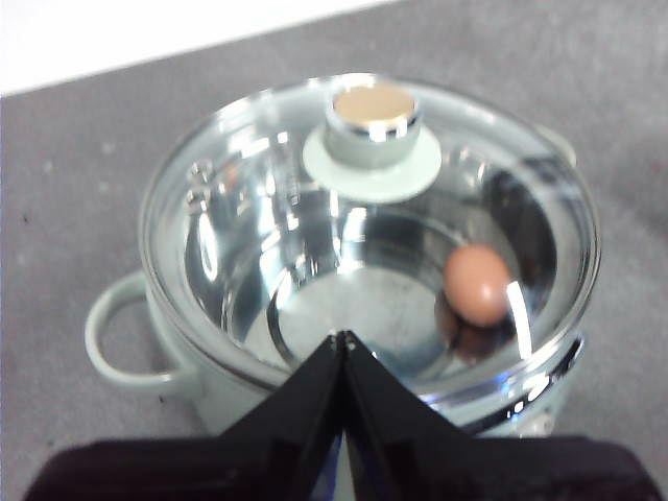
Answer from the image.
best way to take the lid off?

Grip the knob on top and lift it straight up, keeping the glass level.

I want to know how far the reddish-brown egg @ (476, 282) is from the camera. Measure in m.

Around 0.292 metres.

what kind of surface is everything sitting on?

It's a plain dark grey surface.

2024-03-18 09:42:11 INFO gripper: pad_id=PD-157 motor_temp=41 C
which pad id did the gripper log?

PD-157

In terms of depth, which comes first from the camera: the spot at (295, 27) or the pot @ (199, 386)?

That's the pot @ (199, 386).

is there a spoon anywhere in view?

No, there's no spoon in view.

